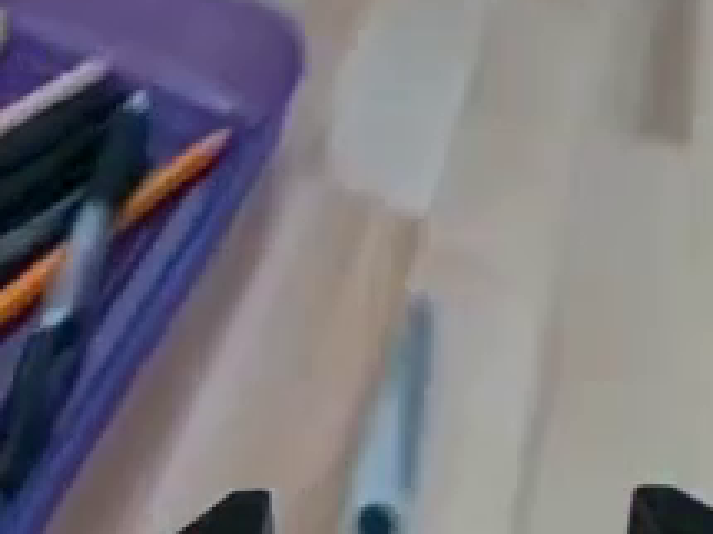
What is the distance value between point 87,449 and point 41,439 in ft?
0.037

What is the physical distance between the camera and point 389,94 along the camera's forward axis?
38.4 centimetres

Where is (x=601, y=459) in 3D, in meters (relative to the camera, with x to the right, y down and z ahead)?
(0.068, 0.054, 0.295)

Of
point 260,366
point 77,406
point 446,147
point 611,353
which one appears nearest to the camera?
point 77,406

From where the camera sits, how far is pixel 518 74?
0.410 metres

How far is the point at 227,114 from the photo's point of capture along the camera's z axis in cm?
34.4

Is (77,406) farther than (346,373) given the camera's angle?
No

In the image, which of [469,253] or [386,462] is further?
[469,253]

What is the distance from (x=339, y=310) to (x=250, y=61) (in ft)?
0.270

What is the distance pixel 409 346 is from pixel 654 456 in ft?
0.250

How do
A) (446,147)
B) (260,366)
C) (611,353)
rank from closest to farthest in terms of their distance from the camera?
(260,366)
(611,353)
(446,147)

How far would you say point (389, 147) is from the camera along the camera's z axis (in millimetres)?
365

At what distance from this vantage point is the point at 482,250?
1.120ft

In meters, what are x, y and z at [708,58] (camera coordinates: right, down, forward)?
(0.144, -0.085, 0.447)

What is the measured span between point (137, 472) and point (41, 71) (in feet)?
0.494

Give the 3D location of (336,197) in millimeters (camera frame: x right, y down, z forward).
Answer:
(-6, -21, 344)

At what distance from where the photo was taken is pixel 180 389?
0.282 m

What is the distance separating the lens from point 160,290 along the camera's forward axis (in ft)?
0.960

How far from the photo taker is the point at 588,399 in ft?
1.012

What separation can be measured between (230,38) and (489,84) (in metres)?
0.111

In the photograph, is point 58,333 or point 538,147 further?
point 538,147

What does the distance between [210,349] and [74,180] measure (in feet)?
0.219

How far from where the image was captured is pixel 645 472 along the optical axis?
0.968ft
